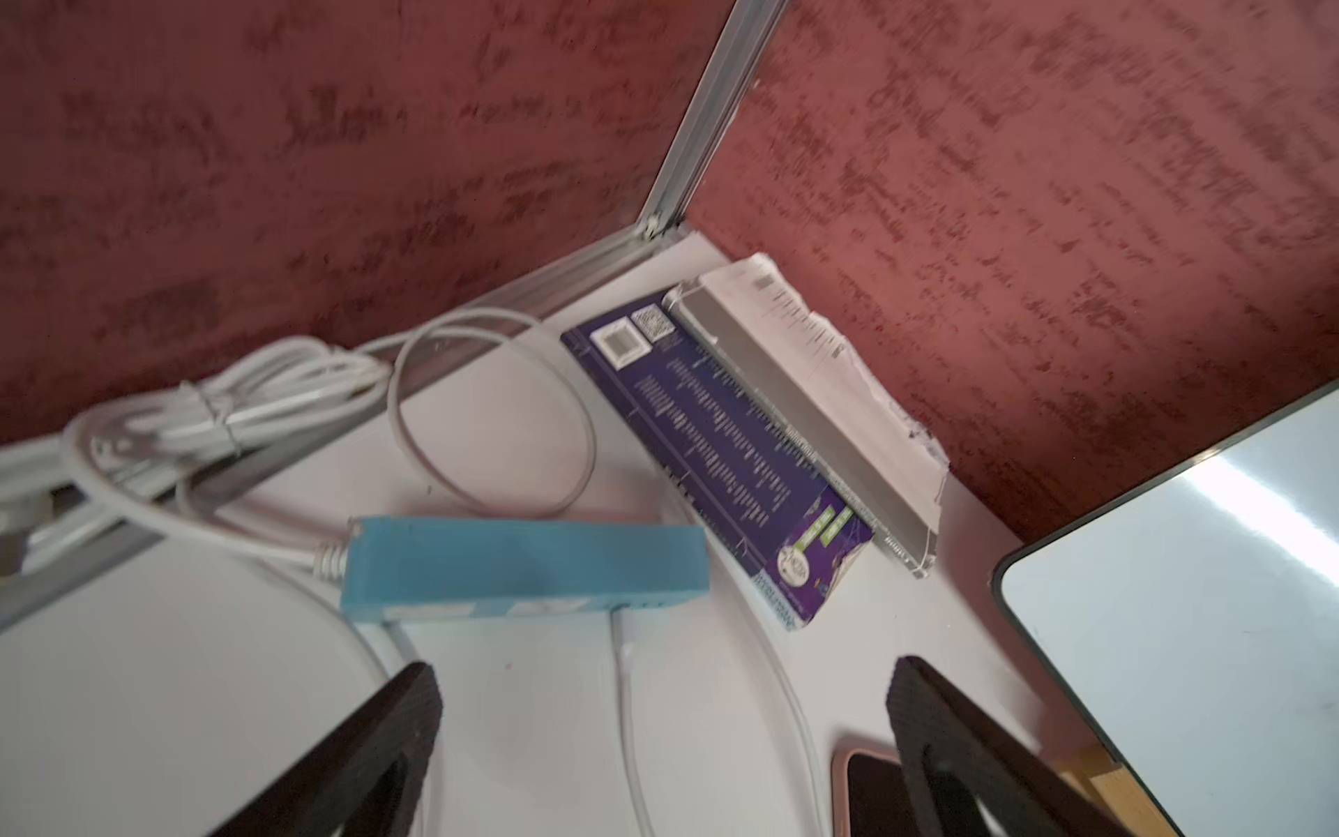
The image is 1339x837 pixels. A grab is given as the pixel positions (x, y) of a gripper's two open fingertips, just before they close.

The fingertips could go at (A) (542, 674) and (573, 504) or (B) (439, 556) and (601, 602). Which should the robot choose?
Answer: A

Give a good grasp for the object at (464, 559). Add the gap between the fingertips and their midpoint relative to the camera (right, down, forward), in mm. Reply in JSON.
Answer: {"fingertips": [[510, 678], [535, 500]], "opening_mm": 83, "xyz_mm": [-71, 78, 237]}

